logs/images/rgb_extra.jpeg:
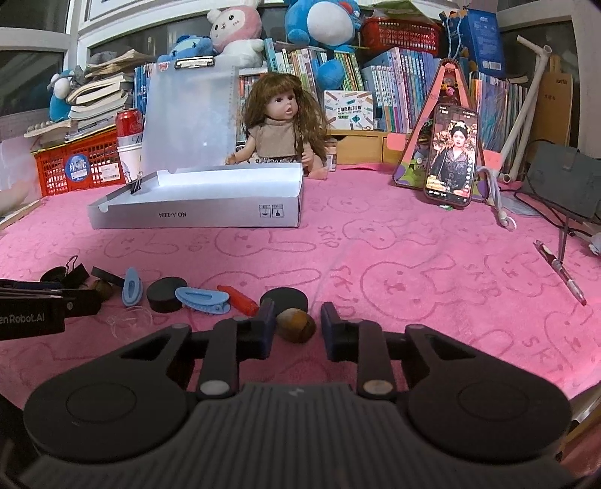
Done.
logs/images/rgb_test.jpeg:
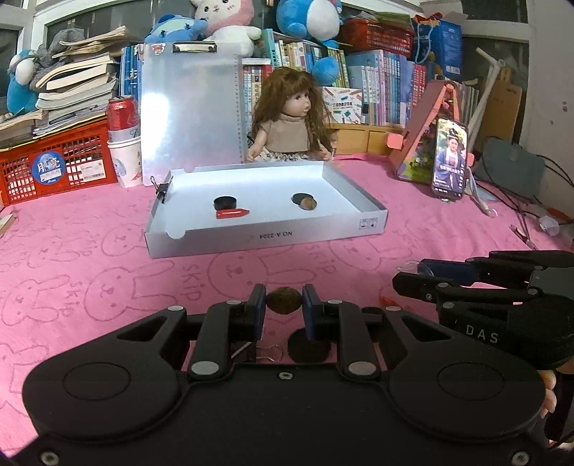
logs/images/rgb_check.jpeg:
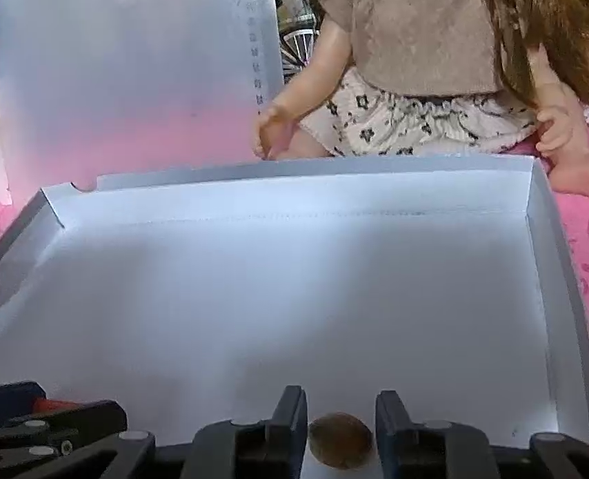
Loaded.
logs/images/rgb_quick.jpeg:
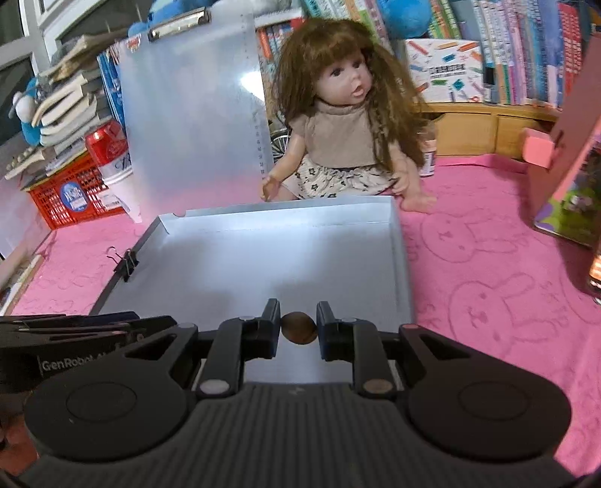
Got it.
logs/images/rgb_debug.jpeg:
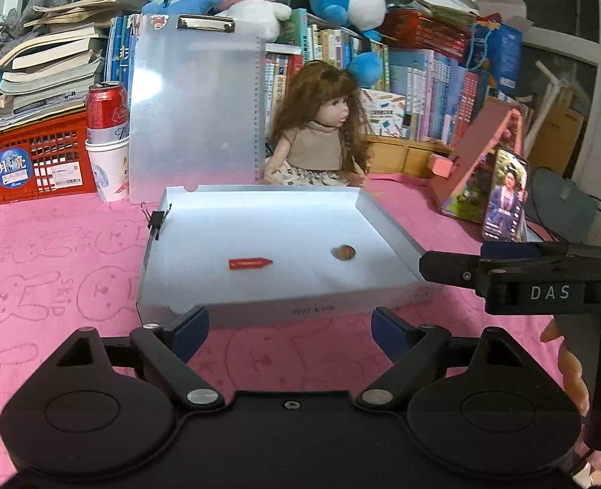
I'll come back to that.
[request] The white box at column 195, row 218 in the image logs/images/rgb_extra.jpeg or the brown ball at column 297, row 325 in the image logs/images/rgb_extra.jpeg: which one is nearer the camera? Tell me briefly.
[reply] The brown ball is closer.
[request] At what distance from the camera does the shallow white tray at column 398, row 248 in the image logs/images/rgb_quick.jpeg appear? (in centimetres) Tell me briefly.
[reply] I'd estimate 23.6 cm.
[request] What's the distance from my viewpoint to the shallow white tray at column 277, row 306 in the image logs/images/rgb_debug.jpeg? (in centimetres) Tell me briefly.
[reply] Somewhere near 24.0 cm.
